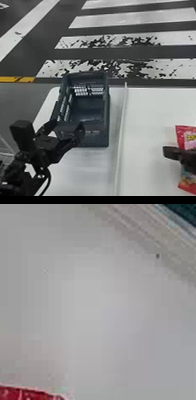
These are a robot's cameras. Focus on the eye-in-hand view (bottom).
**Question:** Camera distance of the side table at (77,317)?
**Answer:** 301 mm

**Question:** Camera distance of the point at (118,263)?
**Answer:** 355 mm

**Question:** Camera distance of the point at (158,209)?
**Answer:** 357 mm

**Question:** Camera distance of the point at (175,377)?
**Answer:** 366 mm

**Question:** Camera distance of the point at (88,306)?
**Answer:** 313 mm

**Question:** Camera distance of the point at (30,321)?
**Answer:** 268 mm

